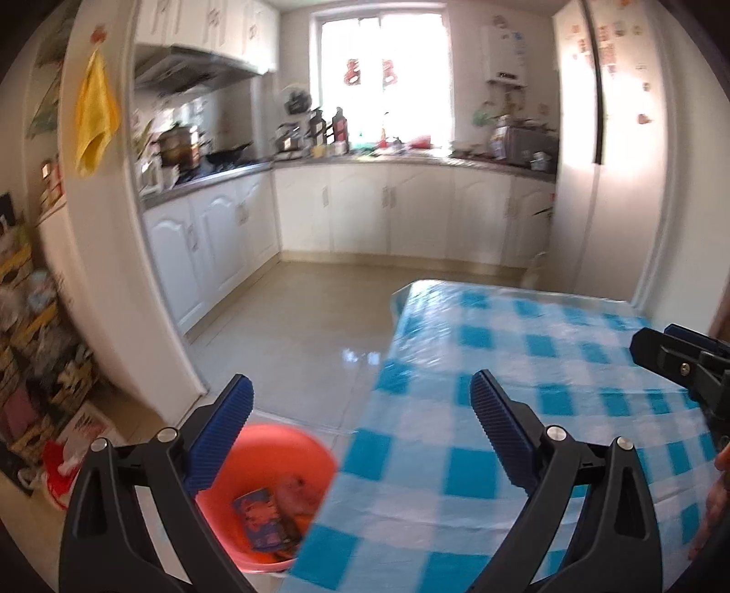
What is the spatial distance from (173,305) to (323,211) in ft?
3.851

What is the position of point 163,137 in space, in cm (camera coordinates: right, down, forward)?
(-108.4, -87.9, 104.7)

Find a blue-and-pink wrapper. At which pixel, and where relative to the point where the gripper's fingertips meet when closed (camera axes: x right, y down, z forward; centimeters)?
[263, 518], offset (-16.4, 33.3, 20.7)

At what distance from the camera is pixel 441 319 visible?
0.444 meters

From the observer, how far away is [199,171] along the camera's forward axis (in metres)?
1.306

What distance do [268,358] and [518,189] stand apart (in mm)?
1737

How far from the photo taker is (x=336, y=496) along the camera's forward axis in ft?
0.663

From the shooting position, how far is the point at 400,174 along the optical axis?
163.4 cm

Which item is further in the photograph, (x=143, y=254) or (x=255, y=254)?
(x=255, y=254)

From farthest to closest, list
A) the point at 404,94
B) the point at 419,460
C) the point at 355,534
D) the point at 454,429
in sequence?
the point at 404,94 > the point at 454,429 > the point at 419,460 > the point at 355,534

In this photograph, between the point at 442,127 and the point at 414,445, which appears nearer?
the point at 414,445

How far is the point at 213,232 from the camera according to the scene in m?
1.327

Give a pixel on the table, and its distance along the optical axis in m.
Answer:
(525, 365), 0.336 m

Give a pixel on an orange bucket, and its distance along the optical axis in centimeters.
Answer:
(278, 461), 37.4 centimeters

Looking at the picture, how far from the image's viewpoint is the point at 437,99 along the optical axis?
175.2 cm

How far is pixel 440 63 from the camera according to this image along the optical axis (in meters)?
1.580

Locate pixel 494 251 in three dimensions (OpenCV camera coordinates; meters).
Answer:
(0.900, -0.319, 1.734)

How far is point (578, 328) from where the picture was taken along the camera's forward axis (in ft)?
1.304

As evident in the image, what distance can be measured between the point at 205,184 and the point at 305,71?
1.452 m

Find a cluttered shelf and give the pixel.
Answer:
(32, 342)

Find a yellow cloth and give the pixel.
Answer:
(94, 114)

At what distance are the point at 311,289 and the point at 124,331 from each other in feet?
3.933
